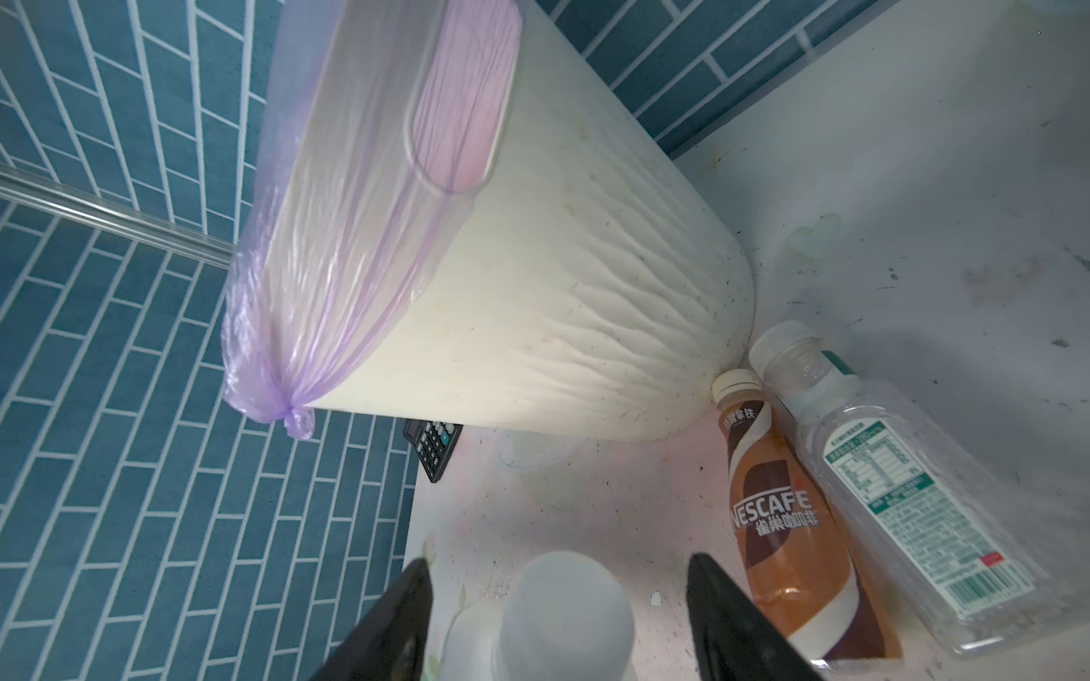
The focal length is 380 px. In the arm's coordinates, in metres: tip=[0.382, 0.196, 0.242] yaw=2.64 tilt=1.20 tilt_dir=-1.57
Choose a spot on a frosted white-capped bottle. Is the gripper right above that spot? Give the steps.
Frosted white-capped bottle: pixel (921, 502)
Where the gripper would land: (818, 573)
Gap right in the image ≈ 0.049 m
Gap up in the image ≈ 0.025 m
Image right, in the arm's axes = (cos(yaw), sin(yaw)) = (cos(2.64), sin(2.64)) = (-0.877, 0.481)
Image up, in the arm's axes = (-sin(yaw), cos(yaw)) = (-0.481, -0.877)
Move = gap right · image right + gap up · image up = 0.049 · (-0.877, 0.481) + 0.025 · (-0.481, -0.877) = (-0.055, 0.002) m
New position = tip + move = (0.382, 0.196) + (-0.055, 0.002) = (0.327, 0.198) m
Distance to move = √((-0.055)² + 0.002²) = 0.055 m
Lined up (within 0.02 m)? 0.055 ≥ 0.02, so no
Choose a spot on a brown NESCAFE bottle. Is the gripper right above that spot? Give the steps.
Brown NESCAFE bottle: pixel (812, 589)
Where the gripper would land: (818, 573)
Gap right in the image ≈ -0.004 m
Gap up in the image ≈ -0.007 m
Image right, in the arm's axes = (cos(yaw), sin(yaw)) = (cos(2.64), sin(2.64)) = (-0.877, 0.481)
Image up, in the arm's axes = (-sin(yaw), cos(yaw)) = (-0.481, -0.877)
Move = gap right · image right + gap up · image up = -0.004 · (-0.877, 0.481) + (-0.007) · (-0.481, -0.877) = (0.007, 0.004) m
New position = tip + move = (0.382, 0.196) + (0.007, 0.004) = (0.389, 0.200) m
Distance to move = √(0.007² + 0.004²) = 0.008 m
Lined up (within 0.02 m)? 0.008 < 0.02, so yes
